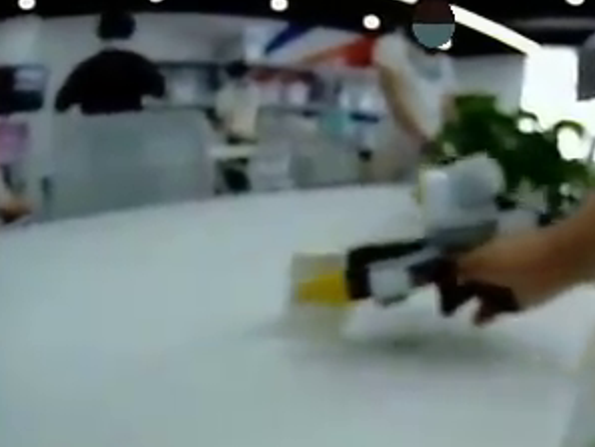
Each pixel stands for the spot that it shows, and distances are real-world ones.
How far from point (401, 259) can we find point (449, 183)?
0.078 m

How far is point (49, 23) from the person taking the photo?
4020 mm

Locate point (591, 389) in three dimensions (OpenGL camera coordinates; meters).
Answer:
(0.150, -0.079, -0.167)

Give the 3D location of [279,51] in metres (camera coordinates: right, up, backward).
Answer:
(-0.284, 2.394, -5.577)

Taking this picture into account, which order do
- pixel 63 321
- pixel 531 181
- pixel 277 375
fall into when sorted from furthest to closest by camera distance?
pixel 531 181, pixel 63 321, pixel 277 375

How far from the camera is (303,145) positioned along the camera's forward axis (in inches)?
123.01

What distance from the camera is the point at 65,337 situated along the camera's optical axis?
1.280ft

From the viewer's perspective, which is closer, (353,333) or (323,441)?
(323,441)

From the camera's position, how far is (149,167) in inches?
43.01

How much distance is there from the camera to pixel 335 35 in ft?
19.401

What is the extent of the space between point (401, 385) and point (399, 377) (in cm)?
1.1

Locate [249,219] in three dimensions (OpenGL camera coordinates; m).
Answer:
(-0.102, 0.010, -0.907)

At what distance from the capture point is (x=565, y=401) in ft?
0.919

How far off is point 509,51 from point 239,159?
16.314ft

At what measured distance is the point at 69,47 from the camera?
166.42 inches

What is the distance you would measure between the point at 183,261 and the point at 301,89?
5.084 metres

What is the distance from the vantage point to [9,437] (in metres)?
0.236

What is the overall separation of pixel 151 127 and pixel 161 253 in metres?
0.548

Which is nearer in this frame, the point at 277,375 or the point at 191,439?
the point at 191,439

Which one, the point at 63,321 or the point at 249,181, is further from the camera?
the point at 249,181

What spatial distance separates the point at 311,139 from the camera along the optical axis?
3.187 metres

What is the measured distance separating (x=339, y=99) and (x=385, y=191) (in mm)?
4014

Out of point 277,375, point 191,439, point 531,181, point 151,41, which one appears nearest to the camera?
point 191,439
